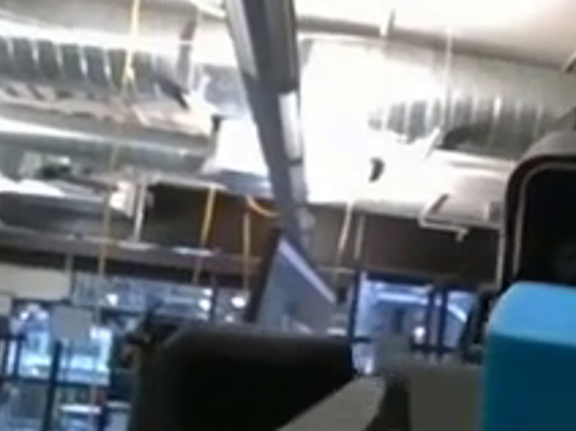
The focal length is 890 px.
From where the picture was taken, the spot at pixel (350, 105) is about 4.42 meters away.
The distance from the camera to the spot at pixel (170, 197) is 5.45 meters.
Along the camera's viewing axis, the spot at pixel (197, 55) is 4.45 meters out.
The distance of the spot at pixel (337, 244) from the spot at pixel (350, 105) is about 1.19 meters.
The range from the camera to the spot at pixel (285, 72) is 3.10 meters.
Measured in 3D, the distance from the spot at pixel (197, 55) to the spot at pixel (285, 72) is 1.43 meters.
